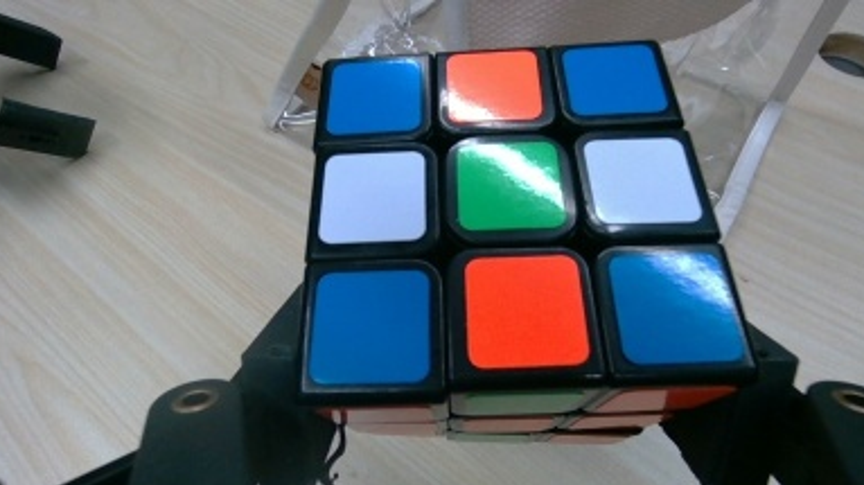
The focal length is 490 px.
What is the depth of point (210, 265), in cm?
24.2
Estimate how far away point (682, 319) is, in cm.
6.5
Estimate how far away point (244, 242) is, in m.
0.25
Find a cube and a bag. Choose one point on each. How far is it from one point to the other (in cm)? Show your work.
Cube: at (524, 213), depth ≈ 7.3 cm
Bag: at (752, 68), depth ≈ 31.8 cm
Gap across the image ≈ 22.3 cm
Depth gap = 31.8 − 7.3 = 24.5 cm
Total distance = √(gap across the image² + depth gap²) = √(22.3² + 24.5²) = 33.1 cm
